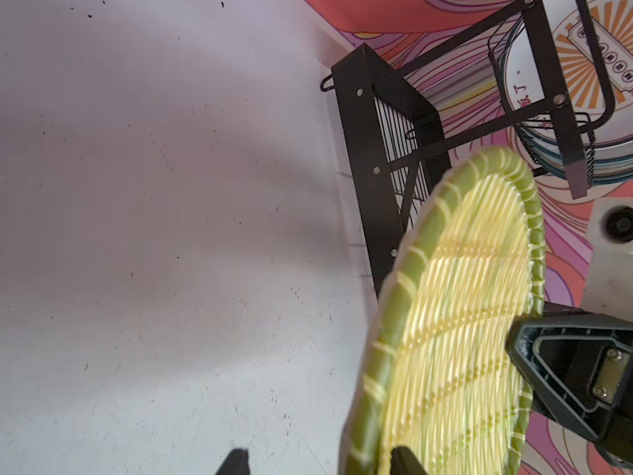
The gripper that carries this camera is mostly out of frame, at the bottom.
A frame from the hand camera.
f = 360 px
The black dish rack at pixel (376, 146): lateral and vertical shift needed to align the TCP? Use a full sentence.

Aligning the claw with the black dish rack in the end effector's frame takes 2.6 in to the right and 0.6 in up.

I want to know the distance between the gripper fingertips and the round yellow woven-look plate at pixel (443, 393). Use a full sentence.

The Euclidean distance from the gripper fingertips to the round yellow woven-look plate is 2.5 in.

